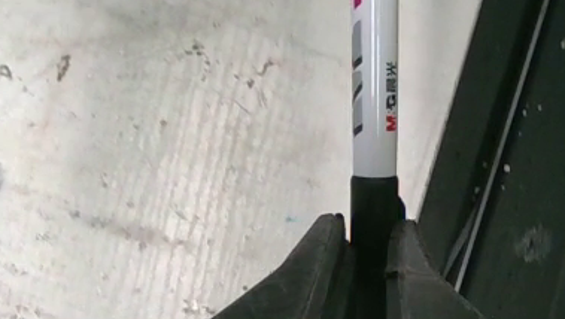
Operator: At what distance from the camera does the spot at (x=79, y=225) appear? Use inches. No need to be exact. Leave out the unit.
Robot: 11
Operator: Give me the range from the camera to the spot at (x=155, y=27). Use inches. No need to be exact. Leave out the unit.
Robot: 11
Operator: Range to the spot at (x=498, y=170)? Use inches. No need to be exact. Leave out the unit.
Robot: 10
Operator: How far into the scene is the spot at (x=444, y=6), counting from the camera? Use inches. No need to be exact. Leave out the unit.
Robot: 10
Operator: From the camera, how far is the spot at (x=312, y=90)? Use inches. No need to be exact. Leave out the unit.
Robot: 11
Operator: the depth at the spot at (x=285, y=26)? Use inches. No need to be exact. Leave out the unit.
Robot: 11
